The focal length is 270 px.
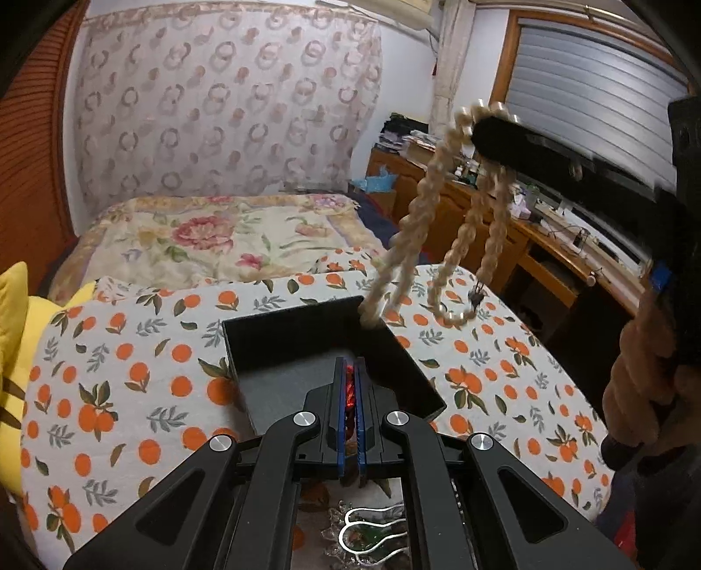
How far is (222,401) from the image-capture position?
0.639 ft

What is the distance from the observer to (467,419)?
0.762 ft

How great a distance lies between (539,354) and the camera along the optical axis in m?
0.335

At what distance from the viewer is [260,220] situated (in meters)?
1.061

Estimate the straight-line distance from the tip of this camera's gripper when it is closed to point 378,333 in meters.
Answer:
0.107

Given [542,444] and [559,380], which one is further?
[559,380]

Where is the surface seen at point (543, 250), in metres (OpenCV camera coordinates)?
(0.990, -0.250, 1.114)

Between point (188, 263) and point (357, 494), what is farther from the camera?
point (188, 263)

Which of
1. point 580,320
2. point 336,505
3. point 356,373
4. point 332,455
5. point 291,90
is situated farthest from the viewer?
point 291,90

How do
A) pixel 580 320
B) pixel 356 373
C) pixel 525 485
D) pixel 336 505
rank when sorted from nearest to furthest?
pixel 525 485 < pixel 356 373 < pixel 336 505 < pixel 580 320

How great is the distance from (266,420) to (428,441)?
16.3 centimetres

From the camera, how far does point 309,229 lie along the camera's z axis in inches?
42.44

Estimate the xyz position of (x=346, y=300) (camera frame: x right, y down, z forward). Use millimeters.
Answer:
(-3, 2, 240)

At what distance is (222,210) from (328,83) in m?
1.313

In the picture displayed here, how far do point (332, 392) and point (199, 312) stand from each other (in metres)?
0.226

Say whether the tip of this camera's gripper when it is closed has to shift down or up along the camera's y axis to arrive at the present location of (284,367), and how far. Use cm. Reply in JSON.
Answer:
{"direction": "down", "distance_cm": 2.8}

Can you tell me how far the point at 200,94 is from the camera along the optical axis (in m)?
1.176

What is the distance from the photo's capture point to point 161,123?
116.3cm

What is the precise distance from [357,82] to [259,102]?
75.1cm

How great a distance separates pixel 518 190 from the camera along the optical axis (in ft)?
4.358

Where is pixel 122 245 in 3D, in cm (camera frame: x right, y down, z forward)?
(-80.3, -18.8, 68.6)

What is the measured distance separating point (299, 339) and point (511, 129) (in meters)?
0.221

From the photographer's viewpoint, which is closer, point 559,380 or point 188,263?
point 559,380

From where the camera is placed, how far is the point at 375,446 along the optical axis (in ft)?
0.237

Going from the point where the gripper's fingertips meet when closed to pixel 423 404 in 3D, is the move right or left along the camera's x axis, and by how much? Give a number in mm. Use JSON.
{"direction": "right", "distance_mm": 57}

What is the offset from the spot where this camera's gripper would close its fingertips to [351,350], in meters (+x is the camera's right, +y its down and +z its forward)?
(0.001, 0.017, 0.136)

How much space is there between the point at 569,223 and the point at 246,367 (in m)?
1.777
